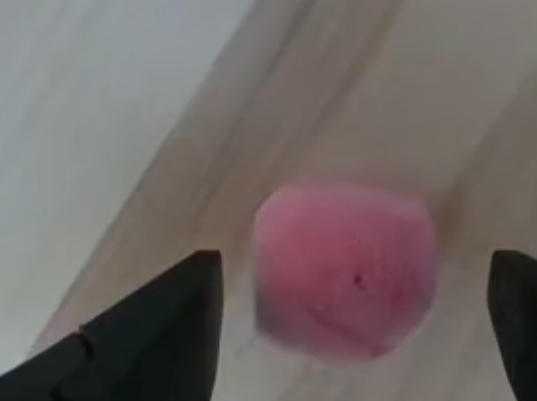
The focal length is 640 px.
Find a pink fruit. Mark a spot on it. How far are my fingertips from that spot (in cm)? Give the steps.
Where the fingertips would meet: at (362, 285), depth: about 11.0 cm
Pink fruit: at (343, 270), depth: about 10.3 cm
Forward = object depth - fingertip depth = 10.3 - 11.0 = -0.7 cm
Right of the fingertips: about -0.4 cm
Down from the fingertips: about -0.3 cm
Total distance = sqrt(forward^2 + right^2 + down^2) = sqrt((-0.7)^2 + (-0.4)^2 + (-0.3)^2) = 0.9 cm
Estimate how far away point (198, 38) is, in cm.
11.2
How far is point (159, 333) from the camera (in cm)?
7.4
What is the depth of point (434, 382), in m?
0.120
